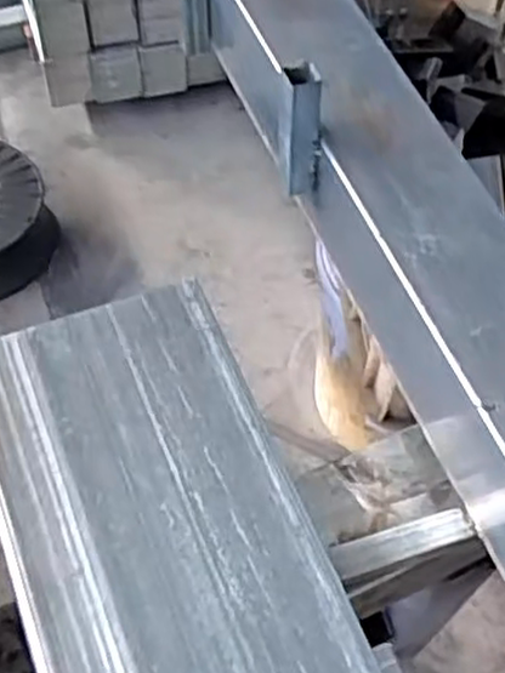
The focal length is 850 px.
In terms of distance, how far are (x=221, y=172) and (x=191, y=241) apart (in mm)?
154

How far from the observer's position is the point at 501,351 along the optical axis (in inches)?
17.38

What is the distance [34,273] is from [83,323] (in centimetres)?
93.2

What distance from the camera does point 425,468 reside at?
0.509 m

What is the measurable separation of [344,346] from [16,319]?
56.9cm

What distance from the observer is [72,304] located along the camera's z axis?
137.1 centimetres

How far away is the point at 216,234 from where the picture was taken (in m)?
1.456

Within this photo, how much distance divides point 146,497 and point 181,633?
7.3cm

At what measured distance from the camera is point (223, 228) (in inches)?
57.58

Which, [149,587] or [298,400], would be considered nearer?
[149,587]

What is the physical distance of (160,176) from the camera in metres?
1.501

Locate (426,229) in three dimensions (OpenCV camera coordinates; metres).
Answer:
(0.100, -0.061, 0.493)

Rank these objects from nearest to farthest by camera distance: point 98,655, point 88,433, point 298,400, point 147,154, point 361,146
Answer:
point 98,655
point 88,433
point 361,146
point 298,400
point 147,154

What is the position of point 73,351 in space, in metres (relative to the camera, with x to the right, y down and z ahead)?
(-0.101, 0.009, 0.489)

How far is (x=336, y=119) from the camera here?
546mm

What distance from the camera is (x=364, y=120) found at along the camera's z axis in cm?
54.6

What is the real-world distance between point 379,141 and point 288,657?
31.4 cm

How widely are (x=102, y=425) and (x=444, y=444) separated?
0.204 metres

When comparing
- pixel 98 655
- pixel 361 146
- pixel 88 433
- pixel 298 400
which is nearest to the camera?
pixel 98 655

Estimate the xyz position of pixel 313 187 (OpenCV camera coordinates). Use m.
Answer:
(0.040, -0.095, 0.558)

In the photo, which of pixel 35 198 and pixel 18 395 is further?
pixel 35 198

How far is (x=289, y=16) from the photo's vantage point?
1.950 feet

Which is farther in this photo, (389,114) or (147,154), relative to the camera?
(147,154)
